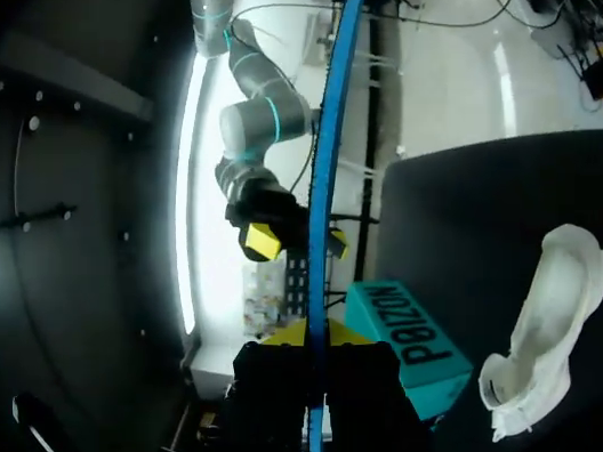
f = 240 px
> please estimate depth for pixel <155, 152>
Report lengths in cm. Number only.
264.3
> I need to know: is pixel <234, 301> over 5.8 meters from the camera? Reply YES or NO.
NO
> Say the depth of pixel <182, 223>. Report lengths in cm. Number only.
280.0
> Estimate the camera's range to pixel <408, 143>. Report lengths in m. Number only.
2.122
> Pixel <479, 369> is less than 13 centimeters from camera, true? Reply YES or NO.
NO
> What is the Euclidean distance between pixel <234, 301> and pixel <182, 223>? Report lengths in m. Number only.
1.393
